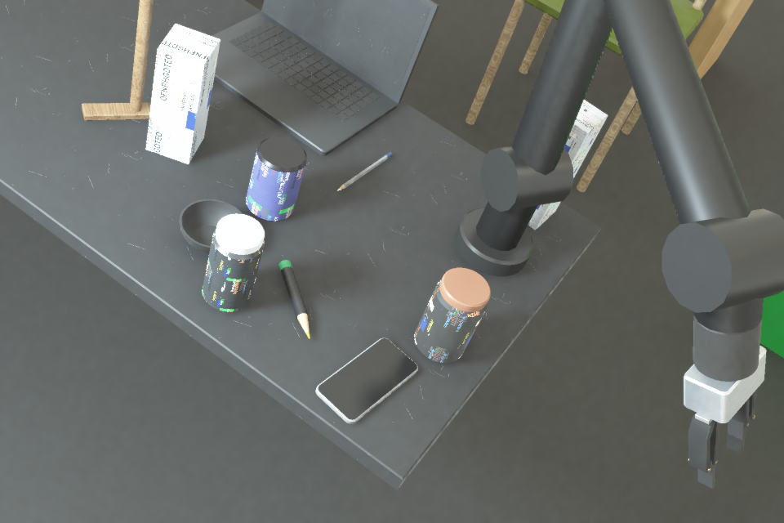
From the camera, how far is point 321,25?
1.736 meters

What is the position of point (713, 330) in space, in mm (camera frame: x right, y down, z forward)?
(341, 73, 1022)

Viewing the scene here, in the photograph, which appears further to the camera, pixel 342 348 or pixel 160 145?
pixel 160 145

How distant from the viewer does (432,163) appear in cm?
164.9

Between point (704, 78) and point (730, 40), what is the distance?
0.361m

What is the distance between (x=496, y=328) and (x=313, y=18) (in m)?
0.689

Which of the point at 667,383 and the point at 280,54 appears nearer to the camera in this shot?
the point at 280,54

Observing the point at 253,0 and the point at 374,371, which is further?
the point at 253,0

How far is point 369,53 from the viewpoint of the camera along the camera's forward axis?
1.705m

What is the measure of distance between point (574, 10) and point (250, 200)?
0.543m

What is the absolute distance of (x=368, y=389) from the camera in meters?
1.281

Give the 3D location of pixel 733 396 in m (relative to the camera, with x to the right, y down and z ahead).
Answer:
(0.377, 0.149, 1.061)

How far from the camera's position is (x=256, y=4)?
294.8cm

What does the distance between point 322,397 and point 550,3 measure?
157.7cm

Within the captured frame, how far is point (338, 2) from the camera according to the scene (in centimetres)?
169.6

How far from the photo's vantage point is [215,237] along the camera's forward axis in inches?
48.97

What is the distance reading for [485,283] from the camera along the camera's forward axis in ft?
4.265
